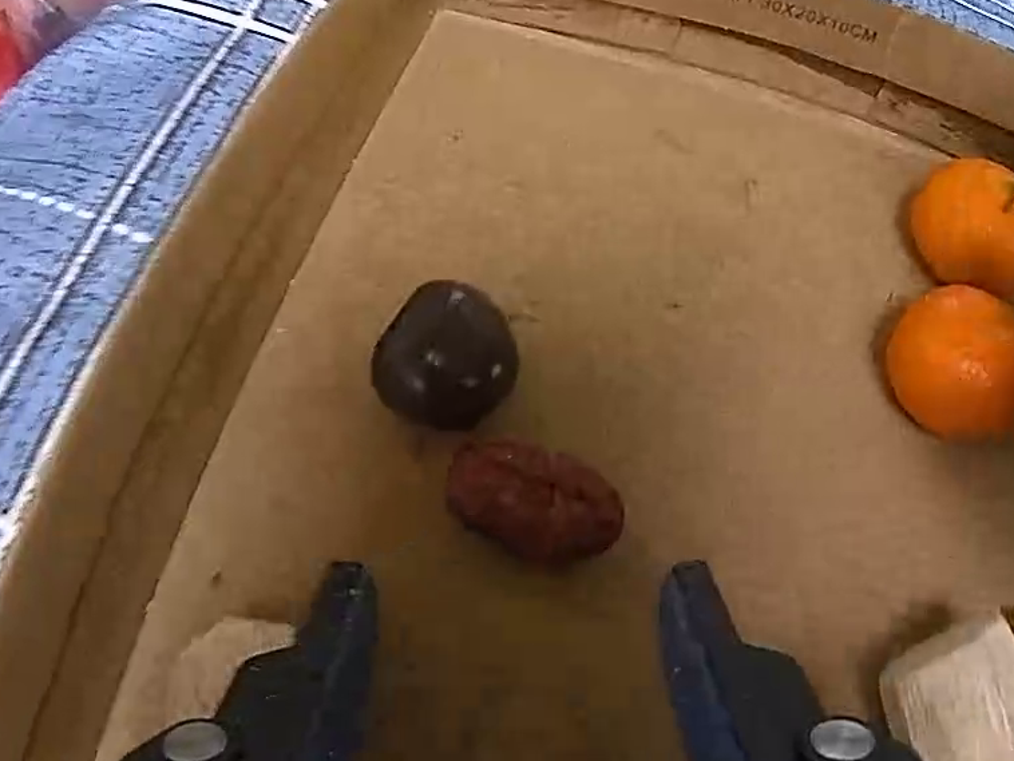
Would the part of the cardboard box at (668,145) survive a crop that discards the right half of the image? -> no
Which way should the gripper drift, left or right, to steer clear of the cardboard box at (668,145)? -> left
